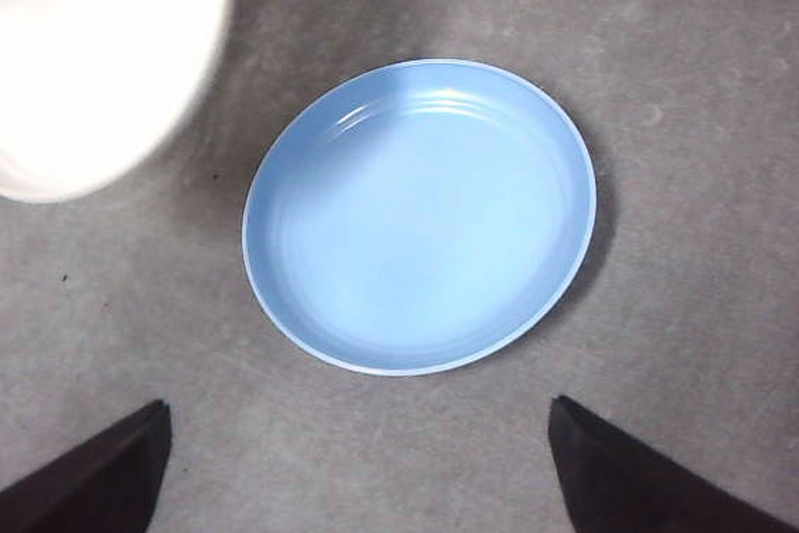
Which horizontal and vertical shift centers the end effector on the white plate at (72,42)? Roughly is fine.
157mm left and 60mm up, then it's aligned.
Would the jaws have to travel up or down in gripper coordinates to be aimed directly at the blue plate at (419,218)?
Move the gripper down.
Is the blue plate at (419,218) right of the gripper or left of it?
Going by the photo, right.
